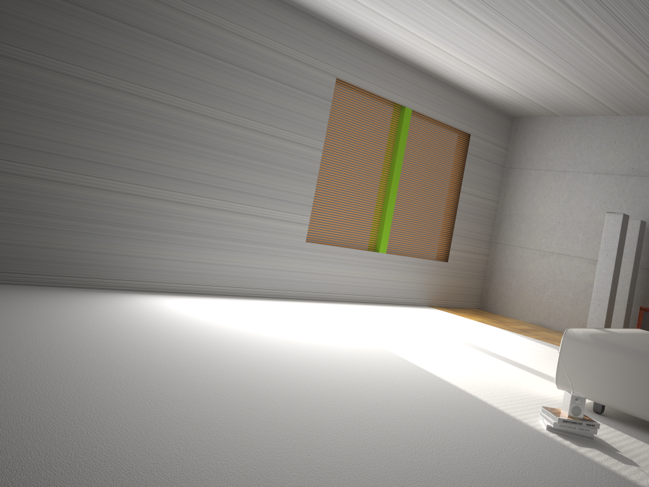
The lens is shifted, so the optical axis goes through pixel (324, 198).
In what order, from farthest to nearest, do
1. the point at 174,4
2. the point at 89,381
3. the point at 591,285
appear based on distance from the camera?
1. the point at 591,285
2. the point at 174,4
3. the point at 89,381

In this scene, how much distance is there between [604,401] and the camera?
12.3ft

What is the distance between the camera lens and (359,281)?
23.2ft

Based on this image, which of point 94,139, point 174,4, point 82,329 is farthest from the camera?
point 174,4

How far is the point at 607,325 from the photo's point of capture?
22.1 feet

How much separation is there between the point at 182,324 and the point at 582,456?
2.76m

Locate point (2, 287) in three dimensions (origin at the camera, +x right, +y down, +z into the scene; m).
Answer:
(-2.47, 0.68, 4.30)

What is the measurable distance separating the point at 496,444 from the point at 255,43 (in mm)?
4324

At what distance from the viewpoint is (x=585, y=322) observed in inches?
305

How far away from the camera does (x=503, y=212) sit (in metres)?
8.94

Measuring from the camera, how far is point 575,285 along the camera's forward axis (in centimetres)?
794

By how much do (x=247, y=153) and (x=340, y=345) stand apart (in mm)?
2291

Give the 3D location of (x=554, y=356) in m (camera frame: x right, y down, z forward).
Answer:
(2.40, 1.65, 5.86)

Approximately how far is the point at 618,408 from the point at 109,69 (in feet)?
15.2

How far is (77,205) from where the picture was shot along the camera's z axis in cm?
471

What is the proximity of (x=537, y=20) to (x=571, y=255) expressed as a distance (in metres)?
4.08

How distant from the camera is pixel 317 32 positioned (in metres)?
6.23

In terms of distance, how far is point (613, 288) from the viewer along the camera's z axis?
22.1 ft

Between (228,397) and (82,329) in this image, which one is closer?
(228,397)

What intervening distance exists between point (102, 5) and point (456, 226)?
18.6ft

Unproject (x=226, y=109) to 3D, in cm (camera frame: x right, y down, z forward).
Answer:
(-97, -89, 557)

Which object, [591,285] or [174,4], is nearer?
[174,4]

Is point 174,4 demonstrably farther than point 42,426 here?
Yes
